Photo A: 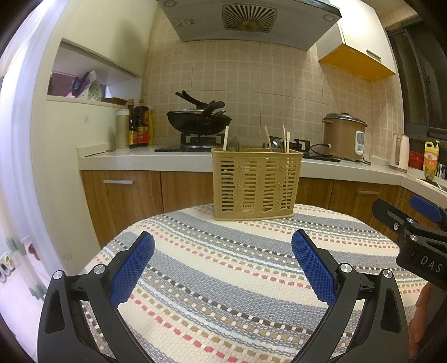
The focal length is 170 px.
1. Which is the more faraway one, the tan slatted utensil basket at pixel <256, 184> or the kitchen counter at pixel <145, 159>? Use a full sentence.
Depth comparison of the tan slatted utensil basket at pixel <256, 184> and the kitchen counter at pixel <145, 159>: the farther is the kitchen counter.
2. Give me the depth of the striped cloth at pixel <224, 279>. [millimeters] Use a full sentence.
The depth at the striped cloth at pixel <224, 279> is 206 mm.
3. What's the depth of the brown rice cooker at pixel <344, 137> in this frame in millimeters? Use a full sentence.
In camera coordinates, the brown rice cooker at pixel <344, 137> has a depth of 701 mm.
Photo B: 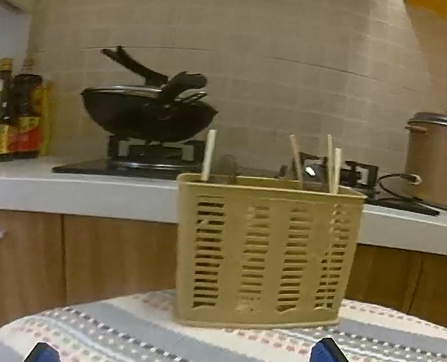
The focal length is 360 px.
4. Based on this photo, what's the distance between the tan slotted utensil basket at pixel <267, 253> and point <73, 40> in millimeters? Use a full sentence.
A straight line from the tan slotted utensil basket at pixel <267, 253> to point <73, 40> would be 1016 mm long.
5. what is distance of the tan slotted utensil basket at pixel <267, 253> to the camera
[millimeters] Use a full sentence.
Along the camera's viewing axis, the tan slotted utensil basket at pixel <267, 253> is 333 mm out.
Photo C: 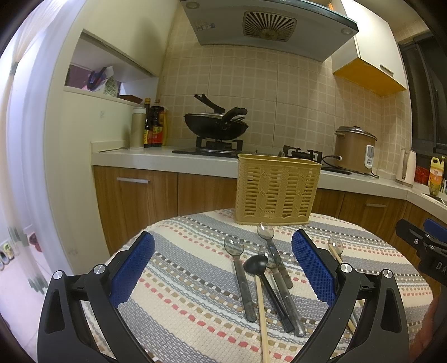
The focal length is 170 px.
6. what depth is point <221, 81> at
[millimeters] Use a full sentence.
The depth of point <221, 81> is 978 mm.
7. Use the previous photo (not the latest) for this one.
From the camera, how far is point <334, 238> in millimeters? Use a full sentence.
Along the camera's viewing axis, point <334, 238> is 344 mm out.
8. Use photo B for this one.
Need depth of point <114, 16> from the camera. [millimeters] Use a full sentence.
Point <114, 16> has a depth from the camera of 1026 mm.
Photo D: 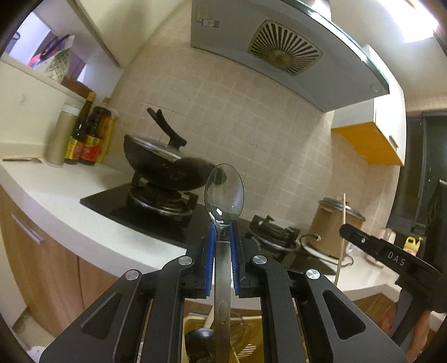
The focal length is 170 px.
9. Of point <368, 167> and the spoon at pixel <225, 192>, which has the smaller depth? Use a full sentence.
Of point <368, 167> and the spoon at pixel <225, 192>, the lower depth value goes to the spoon at pixel <225, 192>.
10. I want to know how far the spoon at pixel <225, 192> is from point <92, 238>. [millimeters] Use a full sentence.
The straight-line distance between the spoon at pixel <225, 192> and point <92, 238> is 225 mm.
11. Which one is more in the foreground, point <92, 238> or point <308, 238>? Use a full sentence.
Weighing point <92, 238> against point <308, 238> for camera distance, the nearer is point <92, 238>.
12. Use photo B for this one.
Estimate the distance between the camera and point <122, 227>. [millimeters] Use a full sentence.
Measured from the camera, point <122, 227> is 503 mm away.
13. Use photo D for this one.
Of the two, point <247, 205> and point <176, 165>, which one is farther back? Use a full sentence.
Of point <247, 205> and point <176, 165>, the one with the larger depth is point <247, 205>.
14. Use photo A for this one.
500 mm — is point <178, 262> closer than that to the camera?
yep
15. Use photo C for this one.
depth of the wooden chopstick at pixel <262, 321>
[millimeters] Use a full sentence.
In camera coordinates, the wooden chopstick at pixel <262, 321> has a depth of 141 mm.
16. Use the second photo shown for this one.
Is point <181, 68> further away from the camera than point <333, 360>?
yep
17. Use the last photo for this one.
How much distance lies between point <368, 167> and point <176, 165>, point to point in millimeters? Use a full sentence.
Between point <368, 167> and point <176, 165>, the distance is 1423 mm.
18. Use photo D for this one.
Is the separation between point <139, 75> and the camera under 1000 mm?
yep
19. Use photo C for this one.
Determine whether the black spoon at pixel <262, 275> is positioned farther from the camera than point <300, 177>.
nope
